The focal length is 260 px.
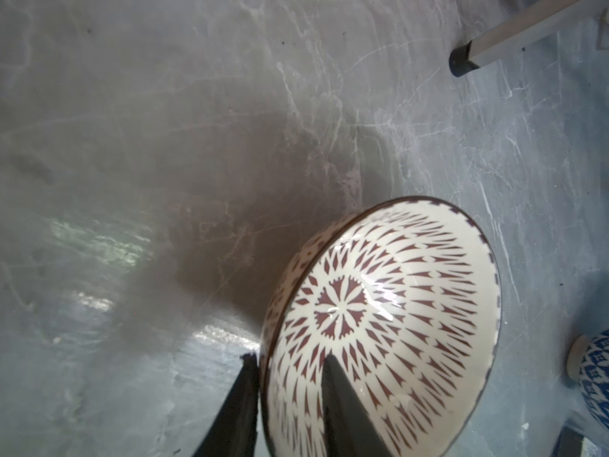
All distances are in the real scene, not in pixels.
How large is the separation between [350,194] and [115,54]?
0.406 ft

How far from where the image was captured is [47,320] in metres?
0.10

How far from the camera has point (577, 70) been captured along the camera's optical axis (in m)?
0.23

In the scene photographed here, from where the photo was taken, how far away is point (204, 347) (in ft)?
0.41

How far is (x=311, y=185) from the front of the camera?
139 mm

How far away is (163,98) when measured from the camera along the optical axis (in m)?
0.10

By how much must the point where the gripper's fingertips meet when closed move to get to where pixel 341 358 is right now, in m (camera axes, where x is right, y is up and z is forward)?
(0.025, -0.015, 0.044)

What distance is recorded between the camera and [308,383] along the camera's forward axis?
0.12 metres

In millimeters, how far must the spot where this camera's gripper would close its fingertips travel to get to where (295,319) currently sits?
31

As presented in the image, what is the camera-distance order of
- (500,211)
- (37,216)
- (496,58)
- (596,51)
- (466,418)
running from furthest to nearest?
1. (596,51)
2. (500,211)
3. (496,58)
4. (466,418)
5. (37,216)

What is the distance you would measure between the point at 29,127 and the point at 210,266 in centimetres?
8.3

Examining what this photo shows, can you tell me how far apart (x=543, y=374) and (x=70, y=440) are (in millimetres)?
389

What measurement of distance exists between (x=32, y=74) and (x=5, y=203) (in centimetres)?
4.5

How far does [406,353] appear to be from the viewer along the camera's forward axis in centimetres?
13.6

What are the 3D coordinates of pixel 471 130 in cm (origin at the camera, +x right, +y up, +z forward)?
(11.8, 6.5, 18.6)

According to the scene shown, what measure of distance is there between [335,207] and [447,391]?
0.10m

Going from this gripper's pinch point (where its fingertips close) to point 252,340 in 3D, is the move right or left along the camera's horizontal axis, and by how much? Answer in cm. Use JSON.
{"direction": "left", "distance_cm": 2.2}

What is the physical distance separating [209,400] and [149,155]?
0.12 meters

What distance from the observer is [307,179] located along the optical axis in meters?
0.14

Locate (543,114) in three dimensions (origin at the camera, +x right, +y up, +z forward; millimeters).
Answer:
(196, 88, 219)

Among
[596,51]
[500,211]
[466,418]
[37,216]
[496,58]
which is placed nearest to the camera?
[37,216]

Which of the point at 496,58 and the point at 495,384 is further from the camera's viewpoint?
the point at 495,384

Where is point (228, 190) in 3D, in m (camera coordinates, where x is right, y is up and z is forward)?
(-0.037, 0.017, 0.121)

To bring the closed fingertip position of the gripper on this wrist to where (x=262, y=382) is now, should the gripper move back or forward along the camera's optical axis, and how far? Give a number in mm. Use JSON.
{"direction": "back", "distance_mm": 18}

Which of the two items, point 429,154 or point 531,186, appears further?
point 531,186

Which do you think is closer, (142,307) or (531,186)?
(142,307)

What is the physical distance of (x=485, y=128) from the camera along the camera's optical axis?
19.2 centimetres
